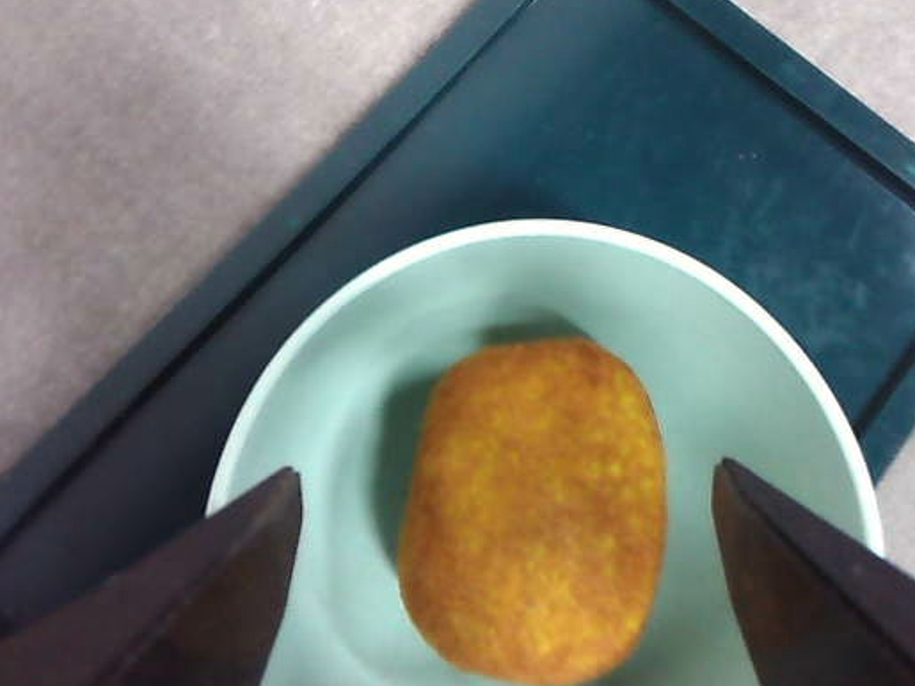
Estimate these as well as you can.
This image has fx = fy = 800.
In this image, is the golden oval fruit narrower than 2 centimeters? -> Nope
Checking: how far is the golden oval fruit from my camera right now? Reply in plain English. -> Relative to the camera, the golden oval fruit sits at a depth of 15.5 centimeters.
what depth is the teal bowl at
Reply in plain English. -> The range from the camera to the teal bowl is 15.4 centimeters.
